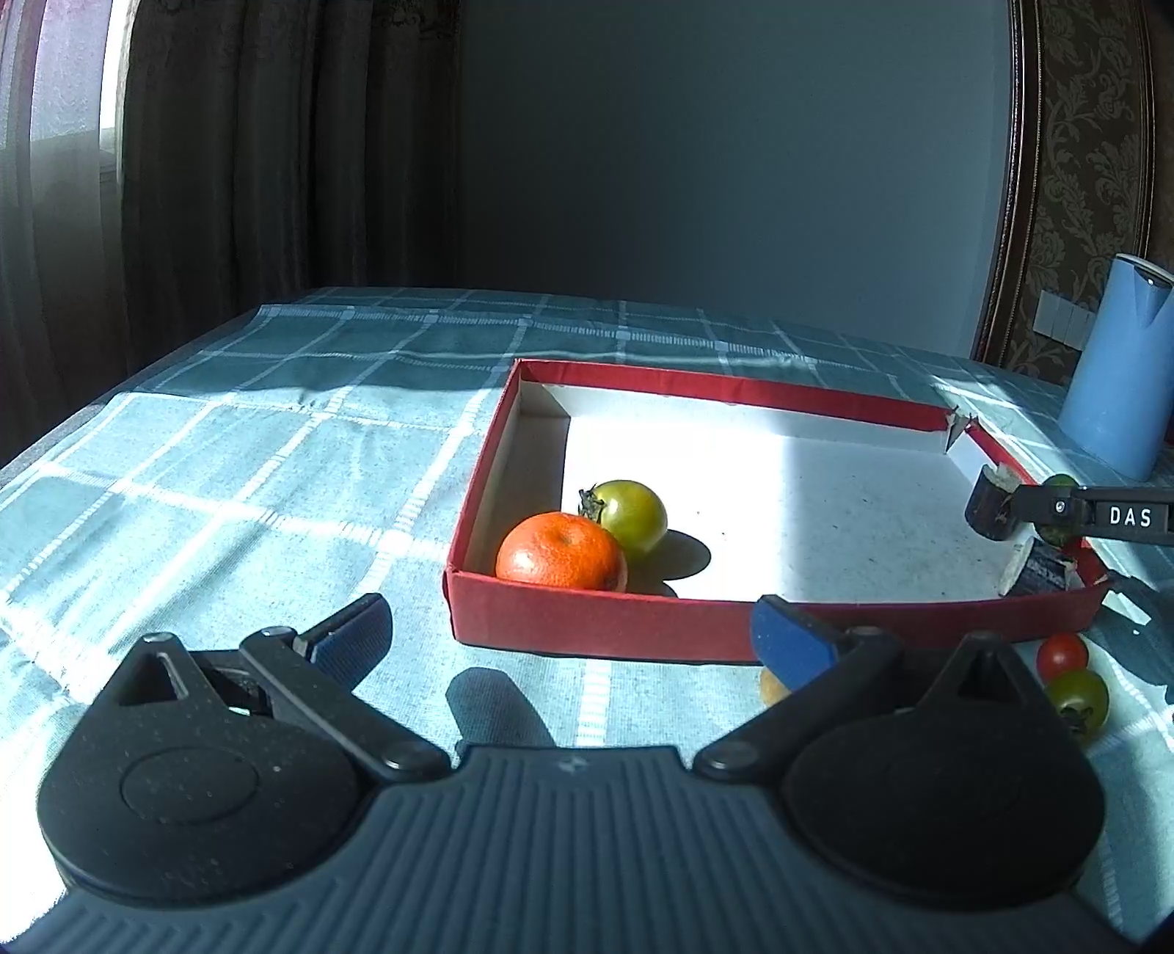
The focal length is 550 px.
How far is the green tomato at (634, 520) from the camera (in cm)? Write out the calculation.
Actual size ≈ 3.3 cm
Opposite edges: (597, 484), (657, 543)
Apparent size = √((657 - 597)² + (543 - 484)²) = 84 px
Depth = focal length · actual size / apparent size = 550 · 3.3 / 84 = 21.6 cm
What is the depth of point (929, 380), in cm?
48.8
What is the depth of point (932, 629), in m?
0.17
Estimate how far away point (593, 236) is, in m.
1.16
